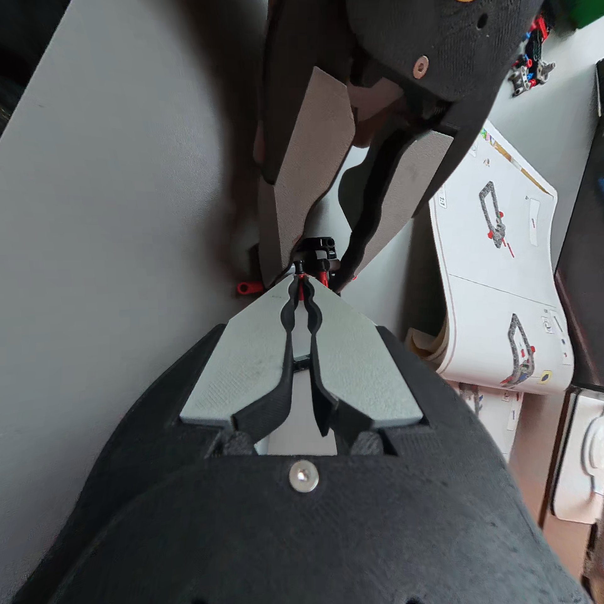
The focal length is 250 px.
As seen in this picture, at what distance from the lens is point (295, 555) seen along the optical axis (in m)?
0.04

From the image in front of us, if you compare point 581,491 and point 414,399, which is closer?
point 414,399

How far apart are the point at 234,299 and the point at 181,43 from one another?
14.7cm

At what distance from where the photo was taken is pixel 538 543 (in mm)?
45

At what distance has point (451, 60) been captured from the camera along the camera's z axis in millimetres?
90

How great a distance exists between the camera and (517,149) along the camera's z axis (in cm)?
27.9

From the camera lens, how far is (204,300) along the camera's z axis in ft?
0.50

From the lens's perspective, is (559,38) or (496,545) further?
(559,38)

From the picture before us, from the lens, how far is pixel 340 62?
8.5 cm

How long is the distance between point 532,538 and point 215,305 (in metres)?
0.15

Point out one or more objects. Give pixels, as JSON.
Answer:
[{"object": "red pin", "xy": [301, 292]}]

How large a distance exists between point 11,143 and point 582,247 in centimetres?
51.2

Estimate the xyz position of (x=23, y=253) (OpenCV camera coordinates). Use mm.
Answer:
(-129, -22, 118)

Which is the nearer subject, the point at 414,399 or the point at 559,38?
the point at 414,399

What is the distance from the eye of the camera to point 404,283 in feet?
0.71

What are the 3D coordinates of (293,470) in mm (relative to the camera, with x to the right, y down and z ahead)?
(-2, 34, 51)

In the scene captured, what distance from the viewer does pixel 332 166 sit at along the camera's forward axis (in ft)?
0.35

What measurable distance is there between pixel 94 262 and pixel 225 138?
0.335ft
